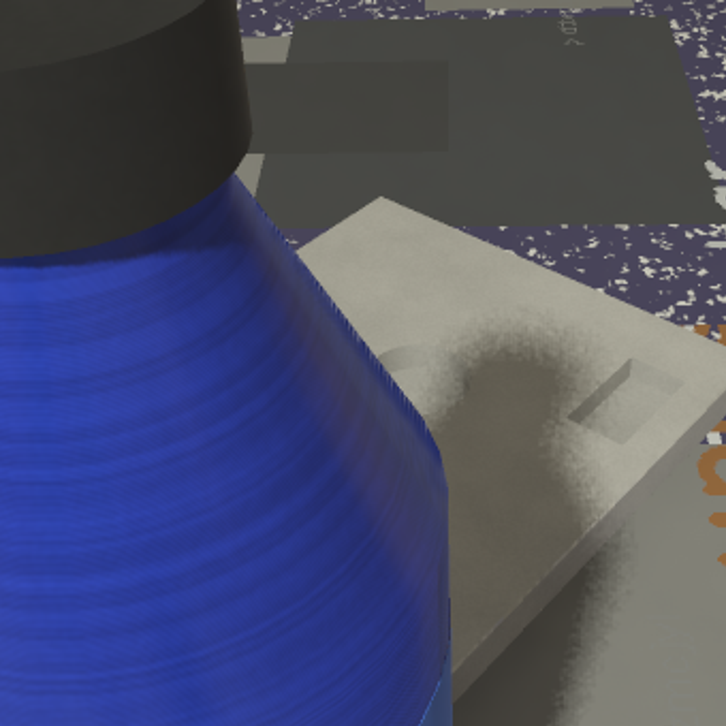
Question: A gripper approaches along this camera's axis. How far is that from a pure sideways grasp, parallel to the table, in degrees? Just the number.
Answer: 39

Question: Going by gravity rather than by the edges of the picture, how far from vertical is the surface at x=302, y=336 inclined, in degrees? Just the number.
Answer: 26

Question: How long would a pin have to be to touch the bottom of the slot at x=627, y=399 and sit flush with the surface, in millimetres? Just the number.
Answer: 6

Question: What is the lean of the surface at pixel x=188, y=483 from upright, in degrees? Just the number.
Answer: 26

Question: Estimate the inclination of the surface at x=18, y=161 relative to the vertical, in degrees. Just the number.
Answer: 0

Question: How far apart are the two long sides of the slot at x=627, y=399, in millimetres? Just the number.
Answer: 15

